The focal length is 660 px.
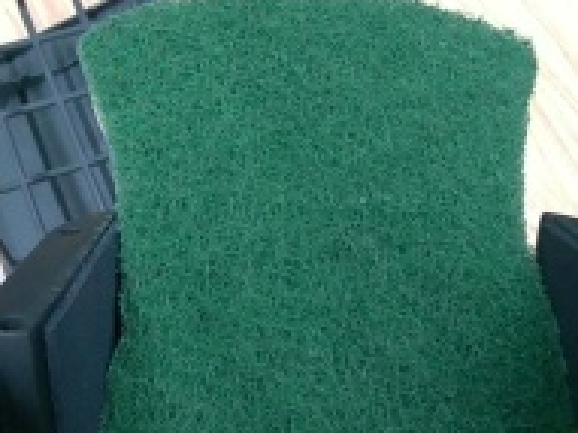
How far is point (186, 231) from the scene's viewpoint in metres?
0.08

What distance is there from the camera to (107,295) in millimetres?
82

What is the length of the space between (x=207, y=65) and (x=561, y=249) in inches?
2.10

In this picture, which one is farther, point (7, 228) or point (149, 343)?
point (7, 228)

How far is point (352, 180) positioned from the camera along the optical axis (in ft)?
0.28

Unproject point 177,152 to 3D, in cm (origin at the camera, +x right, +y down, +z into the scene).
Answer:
(-1.4, -0.8, 8.4)

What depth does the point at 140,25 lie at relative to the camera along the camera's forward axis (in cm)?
9.0

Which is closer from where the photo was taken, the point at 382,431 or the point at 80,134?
the point at 382,431

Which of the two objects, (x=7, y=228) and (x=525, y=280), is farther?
(x=7, y=228)

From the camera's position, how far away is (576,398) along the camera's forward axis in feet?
0.27

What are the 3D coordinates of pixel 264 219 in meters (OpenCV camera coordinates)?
(-0.003, 0.000, 0.083)

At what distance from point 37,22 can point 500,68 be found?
0.25 meters

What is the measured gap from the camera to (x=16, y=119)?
248 mm

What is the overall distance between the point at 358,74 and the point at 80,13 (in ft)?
0.61

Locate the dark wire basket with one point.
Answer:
[13,101]

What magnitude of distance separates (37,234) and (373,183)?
0.18m

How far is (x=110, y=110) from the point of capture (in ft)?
0.28

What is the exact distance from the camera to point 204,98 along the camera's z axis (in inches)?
3.41
